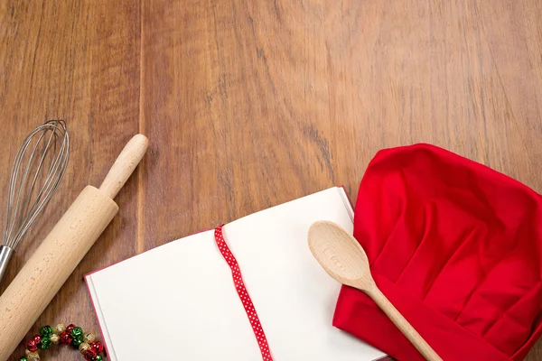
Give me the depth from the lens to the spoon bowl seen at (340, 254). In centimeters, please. 95.6 cm
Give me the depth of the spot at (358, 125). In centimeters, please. 106.0 cm
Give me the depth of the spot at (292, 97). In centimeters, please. 107.4 cm
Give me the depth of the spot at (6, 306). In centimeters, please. 93.0 cm
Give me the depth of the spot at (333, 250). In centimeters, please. 95.8 cm
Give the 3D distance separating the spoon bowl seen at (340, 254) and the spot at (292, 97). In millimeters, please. 219 mm
